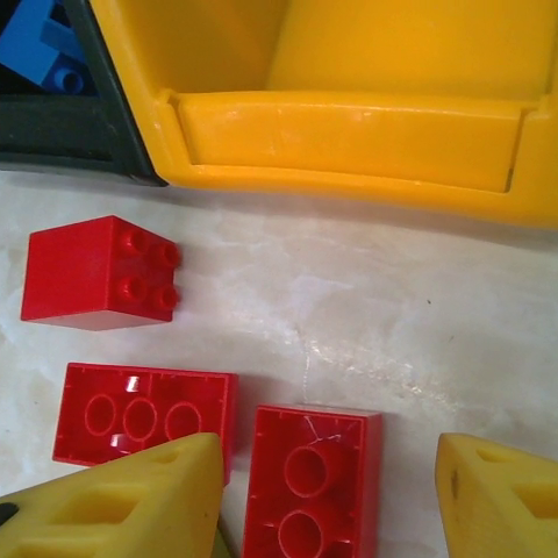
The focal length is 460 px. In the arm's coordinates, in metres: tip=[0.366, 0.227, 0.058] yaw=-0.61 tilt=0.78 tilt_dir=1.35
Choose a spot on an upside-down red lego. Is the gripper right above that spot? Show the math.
Upside-down red lego: at (309, 488)
Spot straight below the gripper: (364, 446)
Offset right in the image: about -0.015 m
Offset up in the image: about -0.010 m
Image right, in the arm's axes = (cos(yaw), sin(yaw)) = (cos(-0.61), sin(-0.61)) = (0.820, -0.573)
Image up, in the arm's axes = (-sin(yaw), cos(yaw)) = (0.573, 0.820)
Move = offset right * image right + offset up * image up = -0.015 * (0.820, -0.573) + (-0.010) * (0.573, 0.820) = (-0.018, 0.000) m
New position = tip + move = (0.366, 0.227) + (-0.018, 0.000) = (0.348, 0.227) m
Length of the move = sqrt((-0.018)^2 + 0.000^2) = 0.018 m
Lined up (within 0.02 m)? 0.018 < 0.02, so yes
